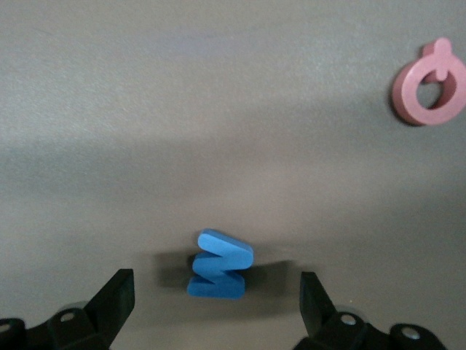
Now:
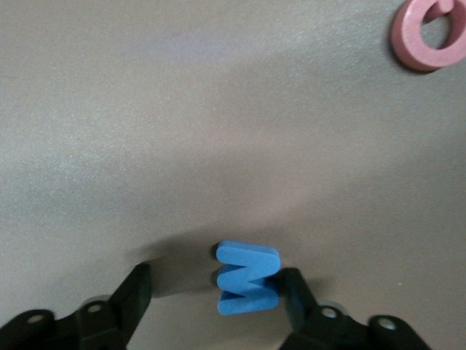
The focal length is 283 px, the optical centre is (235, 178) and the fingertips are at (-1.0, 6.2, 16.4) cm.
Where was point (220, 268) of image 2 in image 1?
[198, 253]
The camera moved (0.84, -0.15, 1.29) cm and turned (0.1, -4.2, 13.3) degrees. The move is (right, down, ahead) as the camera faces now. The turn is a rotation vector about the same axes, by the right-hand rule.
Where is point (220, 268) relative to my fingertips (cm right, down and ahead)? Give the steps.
In image 1: (198, 253)
Lens distortion: small
Corrected for the turn = (198, 253) rotated by (-0.1, 4.2, -13.3) degrees = (237, 257)
Disparity in x = 237 - 220 = 17 px
Pixels from centre = 237 - 235 = 2 px
Depth = (focal length · move right - pixels from centre · move ahead) / disparity = (283 · 0.84 - 2 · 1.29) / 17 = (237.72 - 2.58) / 17 = 235.14 / 17 = 13.8 cm
Right of the camera = (x - centre x) · depth / focal length = (220 - 235) · 13.8 / 283 = -0.7 cm
Down from the camera = (y - centre y) · depth / focal length = (268 - 178) · 13.8 / 283 = 4.4 cm
Offset = (right, down, depth) - fingertips = (-0.7, 4.4, 13.8) - (-1.0, 6.2, 16.4) = (0.3, -1.8, -2.6) cm
Is that point where the fingertips would close? no
